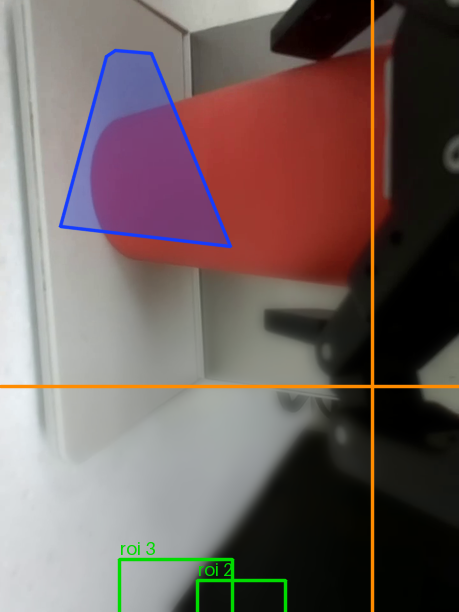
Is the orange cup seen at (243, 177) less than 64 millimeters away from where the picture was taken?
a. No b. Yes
a. No
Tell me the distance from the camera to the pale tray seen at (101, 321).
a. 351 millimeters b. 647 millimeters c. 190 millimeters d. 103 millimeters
c. 190 millimeters
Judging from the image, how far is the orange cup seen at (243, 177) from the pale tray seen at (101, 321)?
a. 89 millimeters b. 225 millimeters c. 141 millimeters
a. 89 millimeters
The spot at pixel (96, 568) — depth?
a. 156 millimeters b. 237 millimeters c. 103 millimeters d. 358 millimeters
b. 237 millimeters
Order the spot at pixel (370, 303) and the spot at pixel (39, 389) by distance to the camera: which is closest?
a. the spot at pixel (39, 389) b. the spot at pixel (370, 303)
b. the spot at pixel (370, 303)
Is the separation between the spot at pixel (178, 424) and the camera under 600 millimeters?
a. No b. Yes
b. Yes
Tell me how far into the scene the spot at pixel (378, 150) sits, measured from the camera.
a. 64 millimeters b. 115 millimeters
b. 115 millimeters
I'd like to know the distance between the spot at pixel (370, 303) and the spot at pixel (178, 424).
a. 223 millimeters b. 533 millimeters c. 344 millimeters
a. 223 millimeters
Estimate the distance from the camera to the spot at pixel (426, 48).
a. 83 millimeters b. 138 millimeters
a. 83 millimeters
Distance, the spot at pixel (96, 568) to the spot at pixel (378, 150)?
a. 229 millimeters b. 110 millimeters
a. 229 millimeters
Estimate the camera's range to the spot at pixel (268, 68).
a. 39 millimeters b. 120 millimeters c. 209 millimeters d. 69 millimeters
c. 209 millimeters
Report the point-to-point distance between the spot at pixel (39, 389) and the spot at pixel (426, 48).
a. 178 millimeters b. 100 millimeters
a. 178 millimeters
